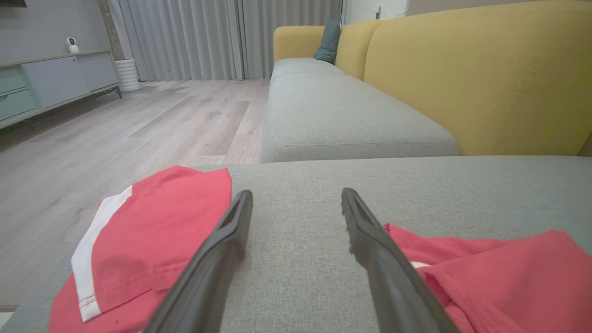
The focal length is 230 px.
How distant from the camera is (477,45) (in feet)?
2.010

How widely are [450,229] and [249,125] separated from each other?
1.612 metres

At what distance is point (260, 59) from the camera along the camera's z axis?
11.324ft

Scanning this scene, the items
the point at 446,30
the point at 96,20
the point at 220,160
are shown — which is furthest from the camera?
the point at 96,20

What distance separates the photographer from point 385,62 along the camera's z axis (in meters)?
1.186

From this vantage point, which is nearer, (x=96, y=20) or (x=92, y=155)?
(x=92, y=155)

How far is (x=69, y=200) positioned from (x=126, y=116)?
4.182 feet

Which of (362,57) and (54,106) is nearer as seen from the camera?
(362,57)

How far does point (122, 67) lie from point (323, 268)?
11.499 feet

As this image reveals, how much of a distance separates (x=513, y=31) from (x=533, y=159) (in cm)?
33.4

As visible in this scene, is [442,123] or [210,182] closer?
[210,182]

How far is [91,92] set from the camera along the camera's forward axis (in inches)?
82.89

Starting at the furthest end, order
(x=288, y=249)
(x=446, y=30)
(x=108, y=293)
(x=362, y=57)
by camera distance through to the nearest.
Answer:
(x=362, y=57), (x=446, y=30), (x=288, y=249), (x=108, y=293)

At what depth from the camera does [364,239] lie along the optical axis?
8.0 cm

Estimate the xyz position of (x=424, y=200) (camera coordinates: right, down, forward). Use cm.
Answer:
(18.0, 3.4, 31.3)

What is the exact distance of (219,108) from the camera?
6.946ft

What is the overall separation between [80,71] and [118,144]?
1.241 metres

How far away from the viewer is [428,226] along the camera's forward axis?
0.883 feet

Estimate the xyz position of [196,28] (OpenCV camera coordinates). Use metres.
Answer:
(-1.421, -2.112, 3.164)

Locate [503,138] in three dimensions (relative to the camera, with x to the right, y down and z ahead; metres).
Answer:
(0.548, -0.101, 0.575)

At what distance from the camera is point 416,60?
0.912 metres

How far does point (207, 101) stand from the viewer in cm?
233.1

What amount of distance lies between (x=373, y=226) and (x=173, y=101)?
276.5 centimetres
